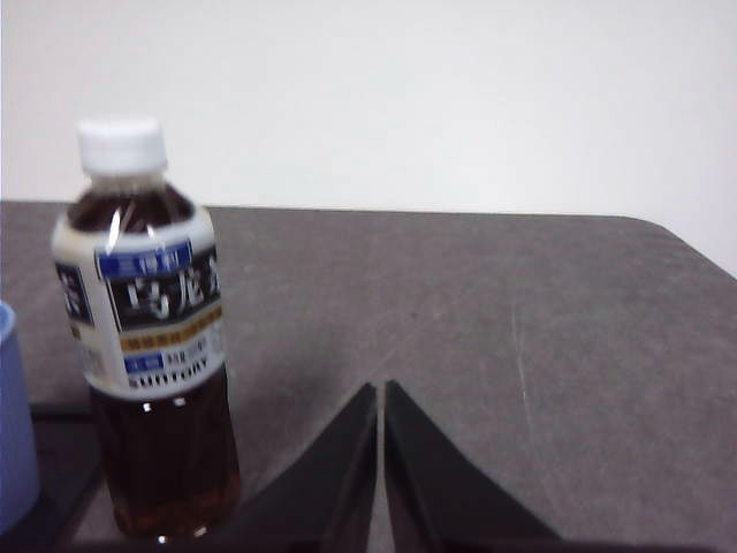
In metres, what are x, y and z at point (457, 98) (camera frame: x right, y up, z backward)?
(0.103, 0.228, -0.671)

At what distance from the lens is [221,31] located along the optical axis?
63.2 cm

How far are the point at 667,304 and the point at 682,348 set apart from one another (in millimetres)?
83

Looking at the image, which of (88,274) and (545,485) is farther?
(545,485)

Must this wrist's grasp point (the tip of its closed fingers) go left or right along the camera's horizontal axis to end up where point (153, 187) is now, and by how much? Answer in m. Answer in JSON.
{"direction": "left", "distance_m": 0.090}

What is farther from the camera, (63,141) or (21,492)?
(63,141)

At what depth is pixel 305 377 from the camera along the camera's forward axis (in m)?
0.397

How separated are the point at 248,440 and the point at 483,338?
21.9 centimetres

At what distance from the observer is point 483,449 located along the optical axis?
0.337 metres

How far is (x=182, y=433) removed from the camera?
236 millimetres

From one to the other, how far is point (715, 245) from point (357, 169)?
539 millimetres

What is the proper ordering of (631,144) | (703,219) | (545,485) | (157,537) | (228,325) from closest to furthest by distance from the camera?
(157,537) → (545,485) → (228,325) → (631,144) → (703,219)

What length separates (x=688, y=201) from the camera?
0.737 m

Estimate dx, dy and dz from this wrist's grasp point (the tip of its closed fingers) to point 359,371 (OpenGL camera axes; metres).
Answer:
(-0.015, -0.046, -0.282)

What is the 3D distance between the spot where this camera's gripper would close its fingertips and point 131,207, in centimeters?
13.3

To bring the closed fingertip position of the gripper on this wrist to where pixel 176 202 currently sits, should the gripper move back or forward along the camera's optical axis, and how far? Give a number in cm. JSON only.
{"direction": "forward", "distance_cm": 8.8}

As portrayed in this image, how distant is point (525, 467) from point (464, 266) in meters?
0.290

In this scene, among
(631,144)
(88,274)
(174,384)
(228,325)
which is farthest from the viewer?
(631,144)

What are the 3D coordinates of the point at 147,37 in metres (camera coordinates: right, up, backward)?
(-0.279, 0.288, -0.633)

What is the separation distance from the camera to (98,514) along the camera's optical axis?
0.282 m

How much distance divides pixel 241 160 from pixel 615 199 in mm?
523

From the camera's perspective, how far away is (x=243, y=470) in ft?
1.029

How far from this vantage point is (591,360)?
43.3 cm

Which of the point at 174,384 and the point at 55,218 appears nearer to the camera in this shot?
the point at 174,384

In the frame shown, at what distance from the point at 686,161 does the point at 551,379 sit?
0.480 metres

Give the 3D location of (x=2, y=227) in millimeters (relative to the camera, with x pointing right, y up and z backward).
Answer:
(-452, 57, -628)

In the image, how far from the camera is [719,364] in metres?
0.435
